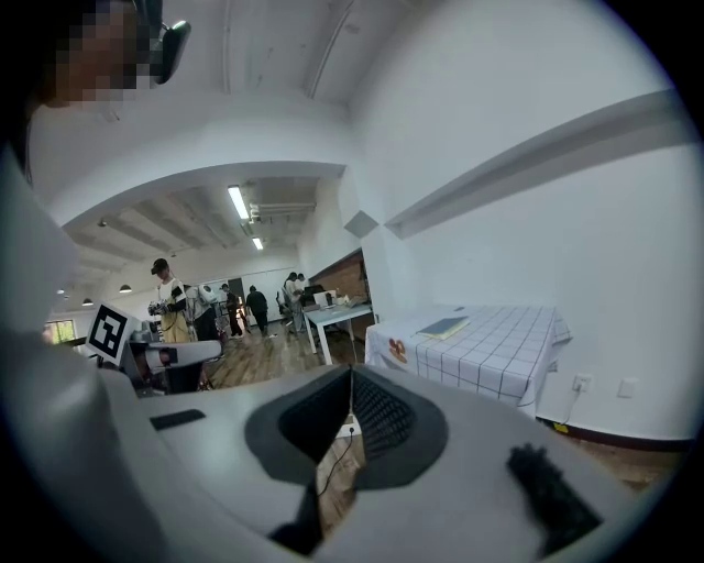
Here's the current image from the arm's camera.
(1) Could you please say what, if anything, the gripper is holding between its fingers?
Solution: The gripper isn't holding anything.
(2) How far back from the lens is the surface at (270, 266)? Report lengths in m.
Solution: 5.56m.
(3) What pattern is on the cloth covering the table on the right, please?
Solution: A grid of dark lines on white
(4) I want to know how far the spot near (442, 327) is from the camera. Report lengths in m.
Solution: 0.69m.
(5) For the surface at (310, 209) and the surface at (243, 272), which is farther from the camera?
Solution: The surface at (243, 272).
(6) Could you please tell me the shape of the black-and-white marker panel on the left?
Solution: Square
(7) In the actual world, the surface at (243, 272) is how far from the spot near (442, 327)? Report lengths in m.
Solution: 6.28m.
